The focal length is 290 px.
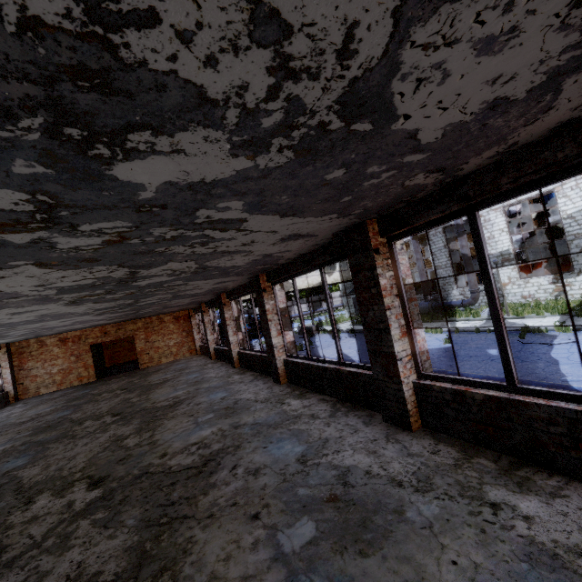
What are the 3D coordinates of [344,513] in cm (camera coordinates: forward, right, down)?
(297, 54, 227)

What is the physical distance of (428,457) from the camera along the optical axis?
359 cm

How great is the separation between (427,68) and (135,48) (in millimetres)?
1308

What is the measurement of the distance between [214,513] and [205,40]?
4.24 meters

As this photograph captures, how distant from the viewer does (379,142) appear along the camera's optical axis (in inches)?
81.4

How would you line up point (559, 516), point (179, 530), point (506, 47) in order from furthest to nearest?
point (179, 530), point (559, 516), point (506, 47)

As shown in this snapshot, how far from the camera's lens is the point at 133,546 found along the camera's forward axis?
3.12 meters

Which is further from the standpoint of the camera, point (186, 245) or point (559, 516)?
point (186, 245)

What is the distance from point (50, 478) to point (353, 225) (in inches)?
272

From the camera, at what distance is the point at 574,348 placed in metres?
9.70

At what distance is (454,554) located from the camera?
90.9 inches

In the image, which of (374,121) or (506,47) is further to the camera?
(374,121)

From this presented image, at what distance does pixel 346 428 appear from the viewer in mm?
4797

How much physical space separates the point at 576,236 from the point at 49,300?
959 inches

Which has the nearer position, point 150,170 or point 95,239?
point 150,170

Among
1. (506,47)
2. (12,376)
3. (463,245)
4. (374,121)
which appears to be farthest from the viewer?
(463,245)

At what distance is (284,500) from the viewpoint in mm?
3355

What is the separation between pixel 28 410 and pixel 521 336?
2078 cm

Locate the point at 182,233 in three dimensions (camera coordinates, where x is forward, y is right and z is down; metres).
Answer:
(3.19, -1.19, -0.63)

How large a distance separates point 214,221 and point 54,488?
17.7ft

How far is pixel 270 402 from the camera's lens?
6910 mm

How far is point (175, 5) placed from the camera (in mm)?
917

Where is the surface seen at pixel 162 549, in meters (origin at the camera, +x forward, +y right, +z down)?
(2.99, -1.32, 2.66)
